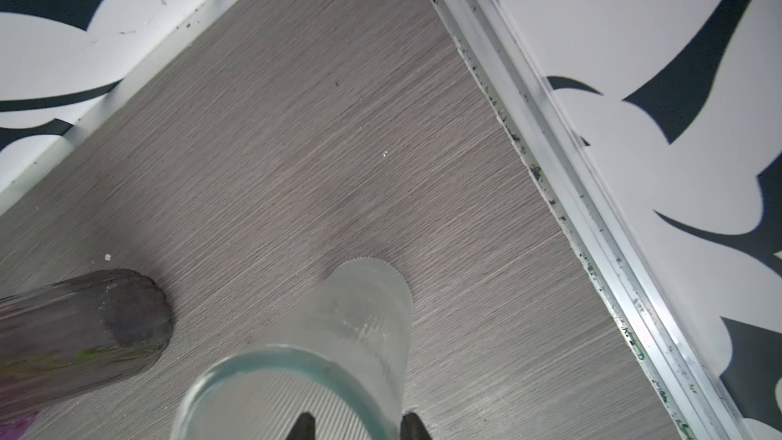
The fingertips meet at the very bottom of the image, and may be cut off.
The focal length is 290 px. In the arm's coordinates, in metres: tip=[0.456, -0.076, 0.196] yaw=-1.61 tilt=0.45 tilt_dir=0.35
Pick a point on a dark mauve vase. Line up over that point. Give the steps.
Dark mauve vase: pixel (57, 340)
Spot straight below the gripper: (396, 307)
Offset right in the image: about -0.238 m
Offset up in the image: about -0.008 m
Image right, in the arm's axes = (cos(yaw), sin(yaw)) = (cos(-1.61), sin(-1.61)) = (-0.039, -0.999)
Image up, in the arm's axes = (-sin(yaw), cos(yaw)) = (0.999, -0.039)
Move = offset right * image right + offset up * image up = -0.238 * (-0.039, -0.999) + (-0.008) * (0.999, -0.039) = (0.001, 0.238) m
Goal = tip + move = (0.456, -0.076) + (0.001, 0.238) = (0.457, 0.162) m
Distance to move = sqrt(0.001^2 + 0.238^2) = 0.238 m
Lined up already (within 0.02 m)? 0.238 >= 0.02, so no
